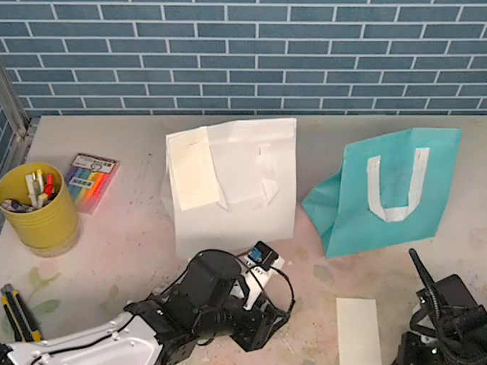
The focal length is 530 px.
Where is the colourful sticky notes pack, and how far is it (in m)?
(89, 178), 1.110 m
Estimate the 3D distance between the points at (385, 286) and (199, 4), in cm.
64.5
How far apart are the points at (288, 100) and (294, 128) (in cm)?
33.6
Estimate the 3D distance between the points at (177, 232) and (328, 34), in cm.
50.8
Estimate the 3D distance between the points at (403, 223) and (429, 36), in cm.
40.2
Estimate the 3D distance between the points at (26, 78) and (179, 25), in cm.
38.0
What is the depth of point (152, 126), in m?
1.257
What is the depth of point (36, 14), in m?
1.051
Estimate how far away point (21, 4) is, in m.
1.027
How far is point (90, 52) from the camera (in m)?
1.126
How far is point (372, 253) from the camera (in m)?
1.001
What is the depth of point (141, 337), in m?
0.598
